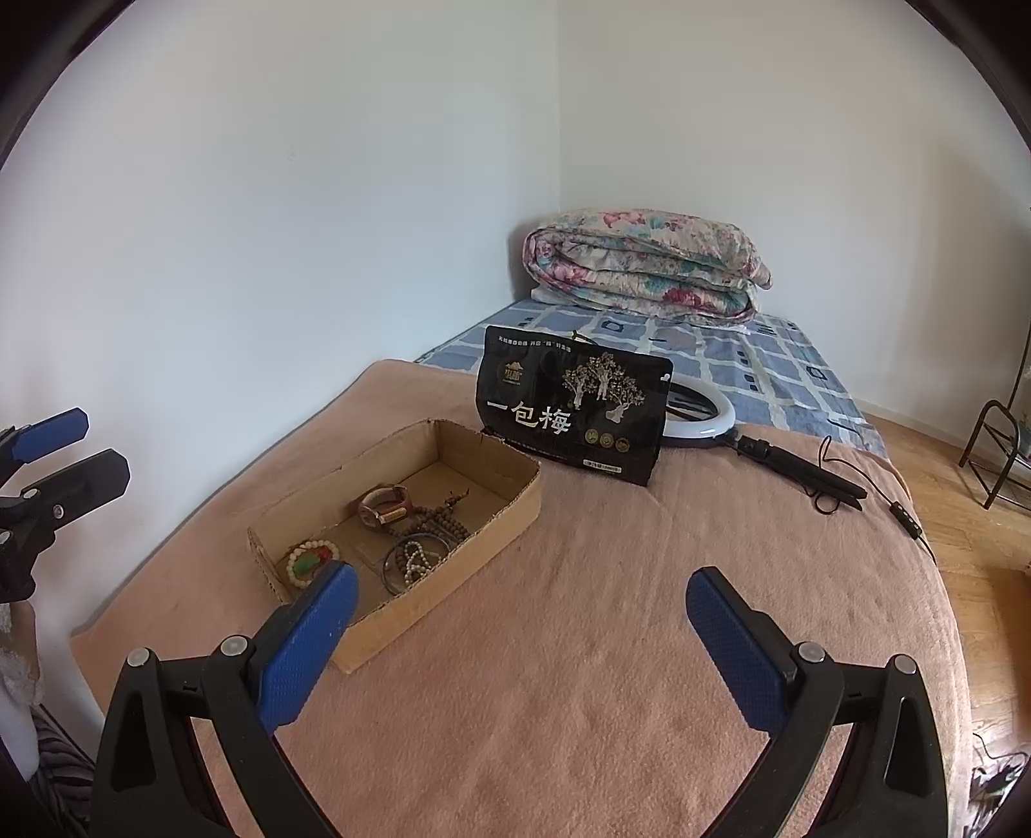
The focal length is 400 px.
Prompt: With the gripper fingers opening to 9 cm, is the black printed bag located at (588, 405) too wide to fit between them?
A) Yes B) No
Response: A)

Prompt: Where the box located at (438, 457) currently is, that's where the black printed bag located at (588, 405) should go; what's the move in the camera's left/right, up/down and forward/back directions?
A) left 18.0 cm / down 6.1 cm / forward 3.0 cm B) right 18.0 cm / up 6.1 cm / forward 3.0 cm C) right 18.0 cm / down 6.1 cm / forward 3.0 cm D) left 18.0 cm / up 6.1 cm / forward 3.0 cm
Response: A)

